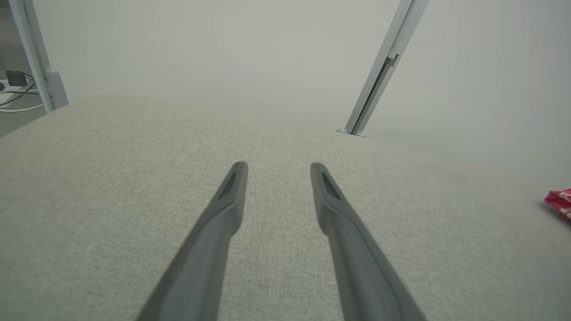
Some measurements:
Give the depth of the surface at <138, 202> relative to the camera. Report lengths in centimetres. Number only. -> 20.3
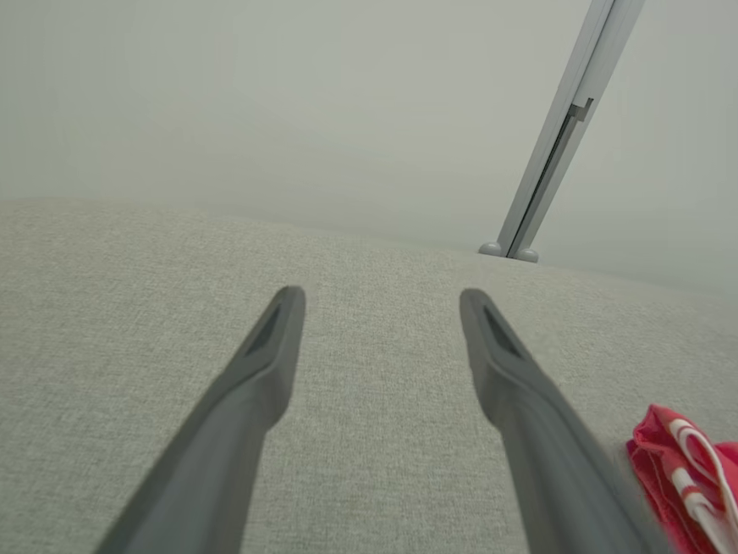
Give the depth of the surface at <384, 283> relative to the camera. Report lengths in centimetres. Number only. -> 34.2
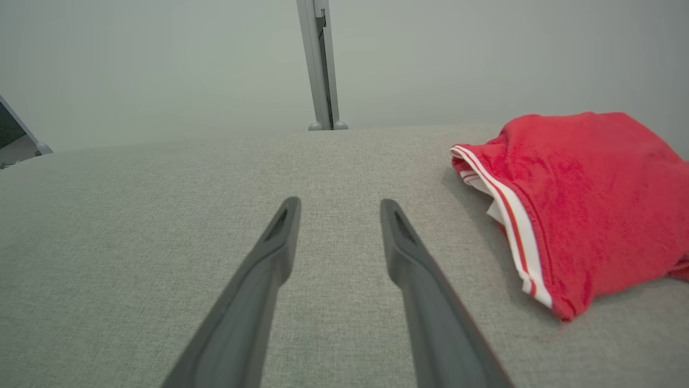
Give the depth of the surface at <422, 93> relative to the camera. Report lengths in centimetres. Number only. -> 65.3
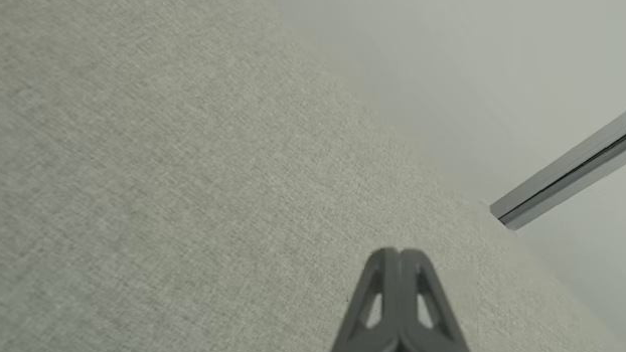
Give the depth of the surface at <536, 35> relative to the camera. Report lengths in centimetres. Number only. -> 61.6
